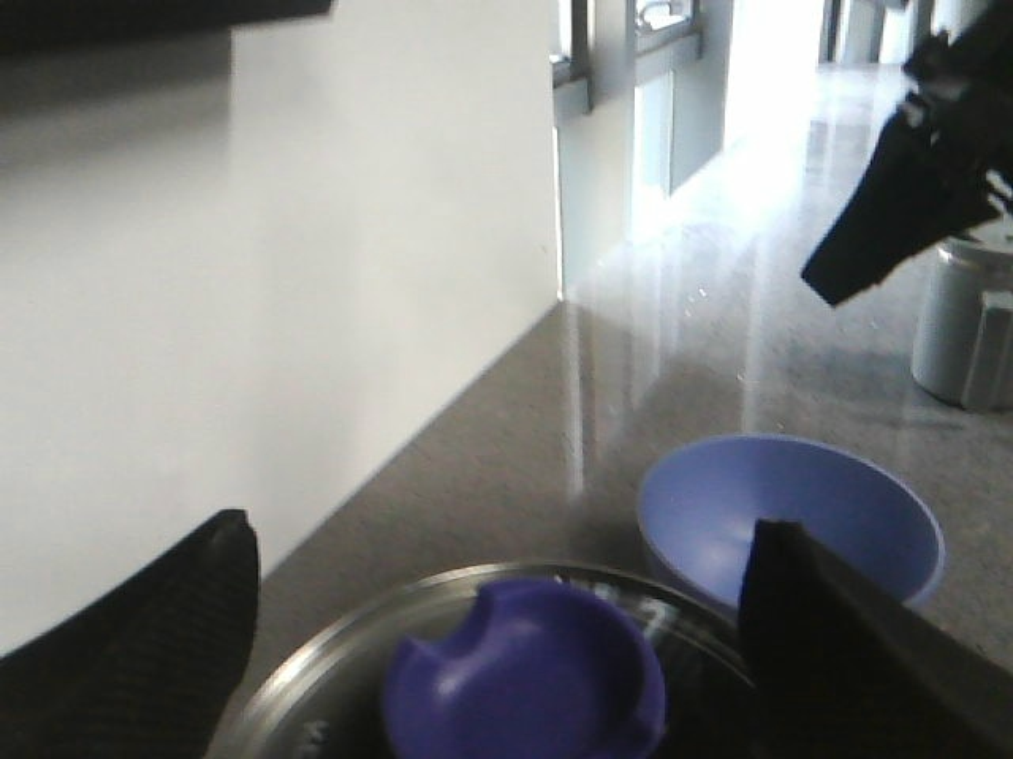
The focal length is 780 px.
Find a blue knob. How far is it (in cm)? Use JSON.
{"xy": [527, 682], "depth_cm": 17.7}
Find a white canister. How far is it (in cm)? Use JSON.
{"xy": [964, 317], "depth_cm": 58.2}
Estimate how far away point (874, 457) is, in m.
0.56
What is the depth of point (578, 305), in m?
0.81
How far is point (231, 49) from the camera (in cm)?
39.4
